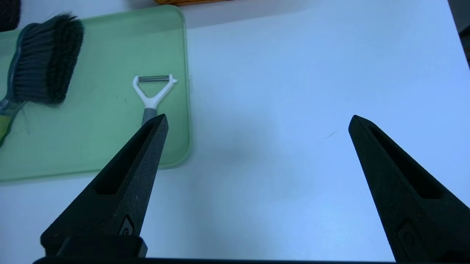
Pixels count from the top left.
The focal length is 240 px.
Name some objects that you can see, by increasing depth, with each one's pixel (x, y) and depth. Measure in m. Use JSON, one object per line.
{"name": "black bristle brush", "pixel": [43, 63], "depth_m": 0.353}
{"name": "white and grey peeler", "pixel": [151, 104], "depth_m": 0.359}
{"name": "green tray", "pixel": [101, 109], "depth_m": 0.378}

